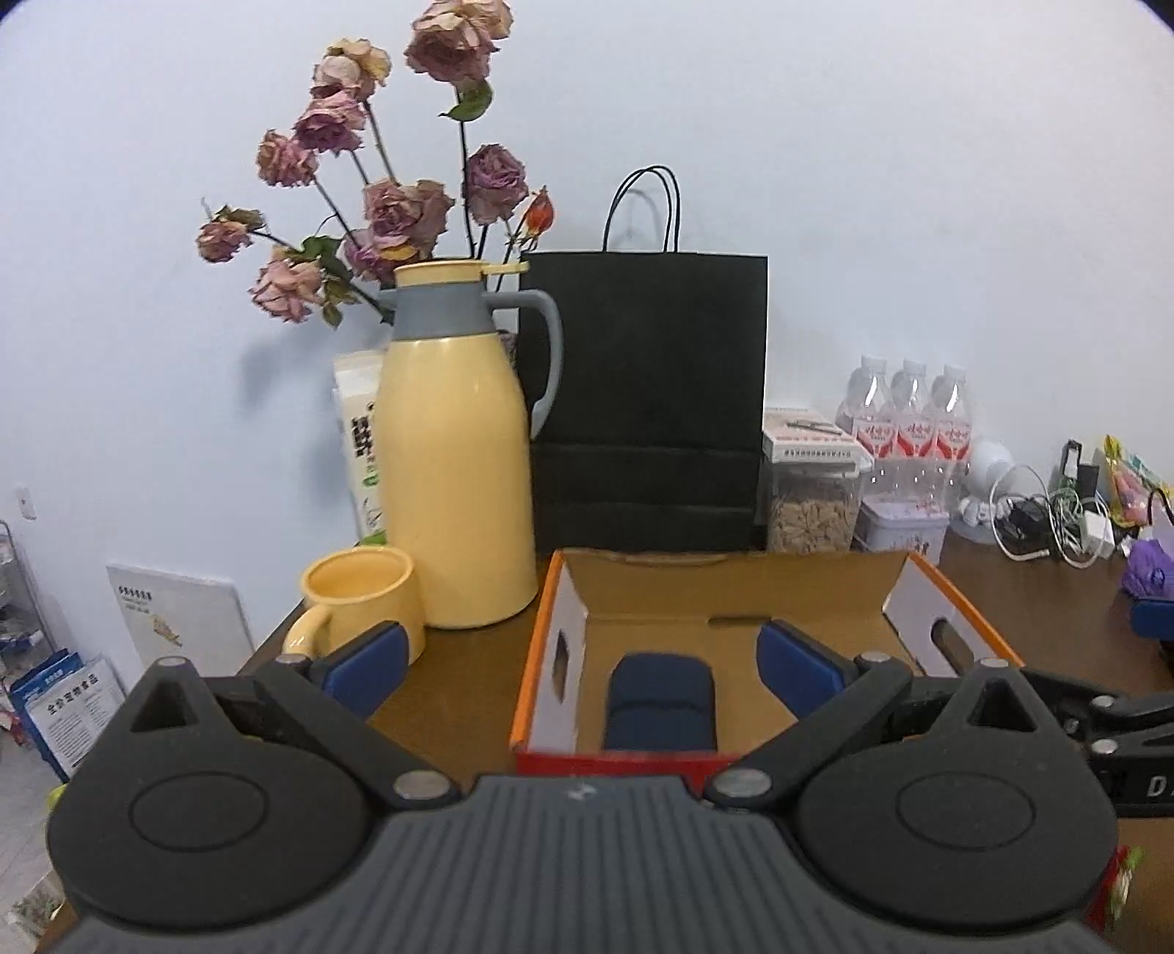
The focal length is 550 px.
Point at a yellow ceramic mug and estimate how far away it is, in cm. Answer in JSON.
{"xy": [348, 610], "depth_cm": 37.3}
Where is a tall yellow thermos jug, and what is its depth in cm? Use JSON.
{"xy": [454, 435], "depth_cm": 42.3}
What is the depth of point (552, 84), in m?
0.531
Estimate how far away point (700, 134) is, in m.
0.541
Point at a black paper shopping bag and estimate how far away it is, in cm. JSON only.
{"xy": [650, 442], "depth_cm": 56.3}
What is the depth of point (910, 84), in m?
0.476
